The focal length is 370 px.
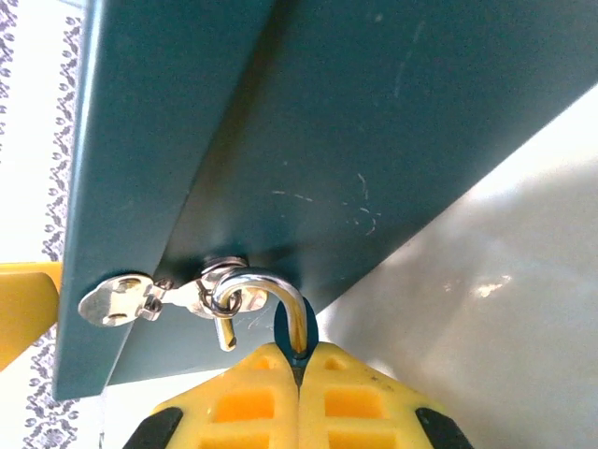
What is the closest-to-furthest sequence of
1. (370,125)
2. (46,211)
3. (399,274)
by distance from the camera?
(370,125) < (399,274) < (46,211)

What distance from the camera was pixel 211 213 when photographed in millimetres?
69

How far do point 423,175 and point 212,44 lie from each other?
49 mm

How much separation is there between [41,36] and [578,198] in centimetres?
78.1

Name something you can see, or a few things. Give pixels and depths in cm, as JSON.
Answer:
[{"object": "key", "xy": [114, 301], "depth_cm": 7.7}, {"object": "teal case", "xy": [308, 122], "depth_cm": 5.7}, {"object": "padlock", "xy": [297, 339], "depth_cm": 8.9}]

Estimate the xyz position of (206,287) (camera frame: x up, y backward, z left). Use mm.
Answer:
(-14, -85, 21)

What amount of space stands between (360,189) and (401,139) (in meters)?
0.013

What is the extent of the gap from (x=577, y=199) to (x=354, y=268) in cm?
5.5

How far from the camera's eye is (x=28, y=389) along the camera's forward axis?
21.74 inches

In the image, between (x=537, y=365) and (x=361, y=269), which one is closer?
(x=537, y=365)

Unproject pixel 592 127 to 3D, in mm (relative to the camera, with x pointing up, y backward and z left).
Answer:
(17, -63, -51)

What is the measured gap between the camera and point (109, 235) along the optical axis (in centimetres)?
6.5

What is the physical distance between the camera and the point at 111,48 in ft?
0.132

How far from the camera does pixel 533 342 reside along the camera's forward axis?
0.068 m

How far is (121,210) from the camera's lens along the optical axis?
2.38 inches

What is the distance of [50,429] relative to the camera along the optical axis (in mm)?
563

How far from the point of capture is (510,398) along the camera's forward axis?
7.1 cm

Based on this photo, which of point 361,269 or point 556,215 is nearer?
point 556,215
